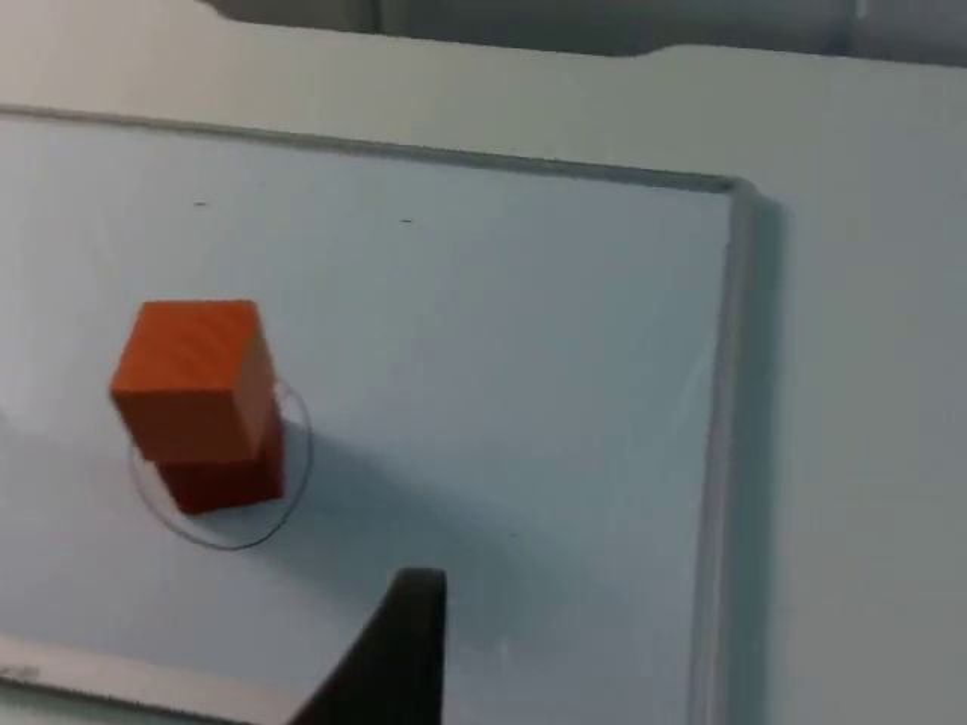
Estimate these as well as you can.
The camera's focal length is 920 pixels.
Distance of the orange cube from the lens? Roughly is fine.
14 inches
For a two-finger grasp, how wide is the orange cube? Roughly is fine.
3 inches
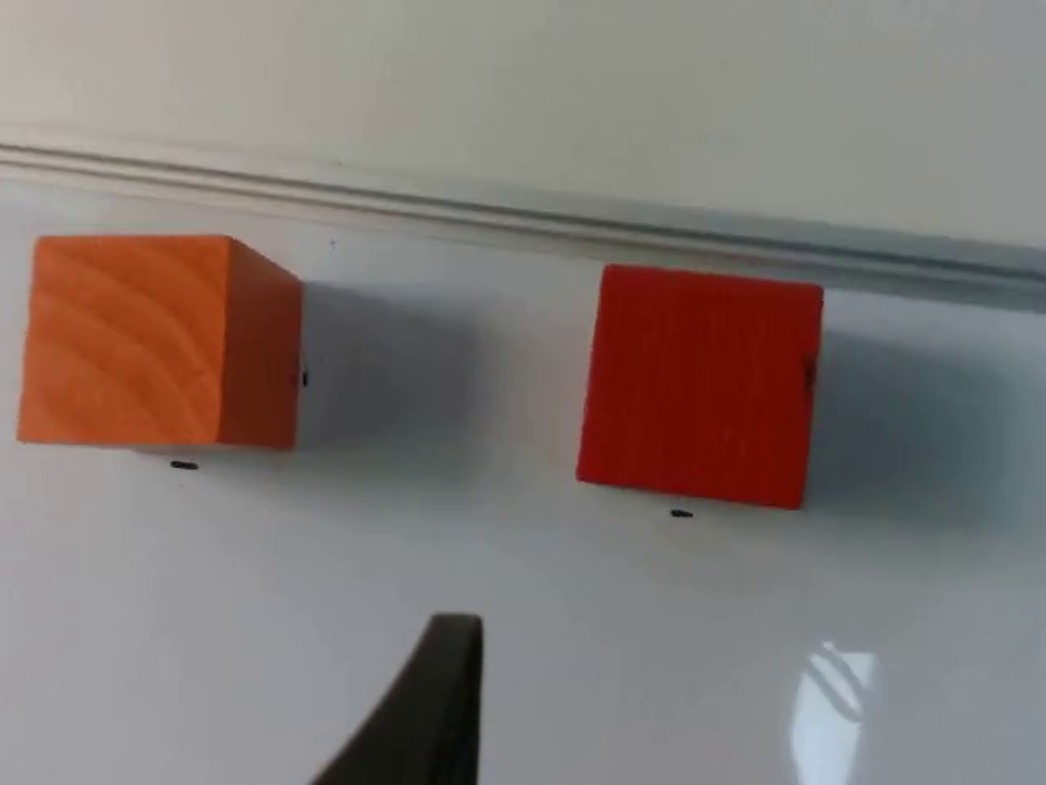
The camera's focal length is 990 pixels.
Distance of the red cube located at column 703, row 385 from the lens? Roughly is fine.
8 inches
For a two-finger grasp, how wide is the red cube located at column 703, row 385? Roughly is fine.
2 inches
